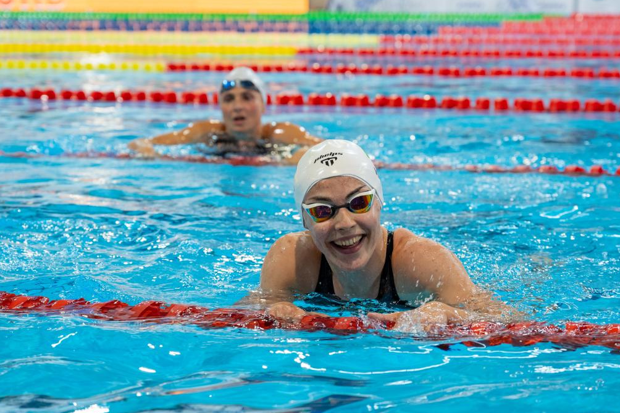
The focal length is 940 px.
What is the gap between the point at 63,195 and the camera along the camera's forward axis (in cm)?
542

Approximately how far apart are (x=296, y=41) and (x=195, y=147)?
392 inches

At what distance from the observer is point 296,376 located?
274 centimetres

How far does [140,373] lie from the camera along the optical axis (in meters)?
2.78

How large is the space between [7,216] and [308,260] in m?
2.27

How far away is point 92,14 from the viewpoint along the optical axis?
1995cm

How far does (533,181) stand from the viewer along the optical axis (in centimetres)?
583

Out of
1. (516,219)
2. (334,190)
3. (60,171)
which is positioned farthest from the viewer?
(60,171)

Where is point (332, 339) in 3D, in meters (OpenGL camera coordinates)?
(0.07, -0.43, -3.00)

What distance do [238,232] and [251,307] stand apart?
1.51 metres

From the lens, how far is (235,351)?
9.59 feet

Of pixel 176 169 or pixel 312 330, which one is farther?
pixel 176 169

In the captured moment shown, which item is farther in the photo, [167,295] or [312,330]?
[167,295]

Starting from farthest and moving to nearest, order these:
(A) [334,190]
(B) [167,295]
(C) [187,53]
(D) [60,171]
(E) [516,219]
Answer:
(C) [187,53]
(D) [60,171]
(E) [516,219]
(B) [167,295]
(A) [334,190]

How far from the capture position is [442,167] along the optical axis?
6.26 meters

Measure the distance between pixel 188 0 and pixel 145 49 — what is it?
234 inches

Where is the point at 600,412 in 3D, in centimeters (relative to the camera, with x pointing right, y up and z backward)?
(76, -54, -247)

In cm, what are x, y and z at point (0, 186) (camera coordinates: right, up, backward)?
(-187, 12, -561)

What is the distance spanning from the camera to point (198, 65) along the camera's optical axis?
1286 centimetres

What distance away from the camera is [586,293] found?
3739mm

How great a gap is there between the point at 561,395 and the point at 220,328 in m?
1.13

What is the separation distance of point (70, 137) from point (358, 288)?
15.4 ft

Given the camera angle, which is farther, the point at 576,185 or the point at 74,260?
the point at 576,185
